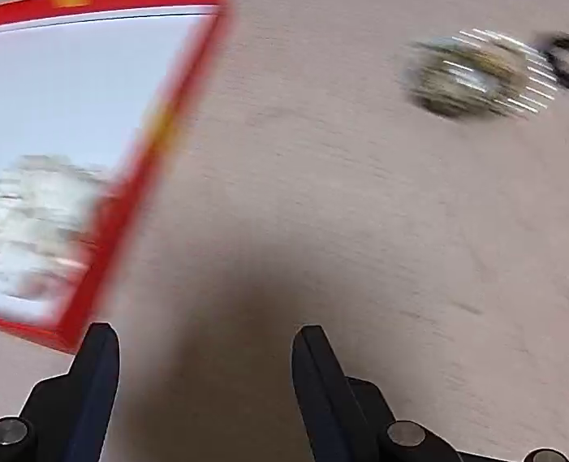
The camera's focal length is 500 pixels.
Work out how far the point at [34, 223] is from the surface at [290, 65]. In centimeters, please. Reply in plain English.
The distance of the point at [34, 223] from the surface at [290, 65] is about 17.5 centimeters.
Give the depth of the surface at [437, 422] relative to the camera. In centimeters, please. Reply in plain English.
From the viewpoint of this photo, the surface at [437, 422] is 17.3 centimeters away.
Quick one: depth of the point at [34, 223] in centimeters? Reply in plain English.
The z-distance from the camera to the point at [34, 223] is 20.3 centimeters.
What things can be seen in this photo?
A red-edged white box or tray, pale crumpled material, a blurry multicoloured bundle, a black item, gripper fingers
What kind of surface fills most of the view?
It is a plain beige or light brown surface with a few faint marks.
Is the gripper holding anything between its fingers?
No, there is nothing between the gripper's fingers.
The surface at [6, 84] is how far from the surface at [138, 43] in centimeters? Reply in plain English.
The straight-line distance between the surface at [138, 43] and the surface at [6, 84] is 10.6 centimeters.
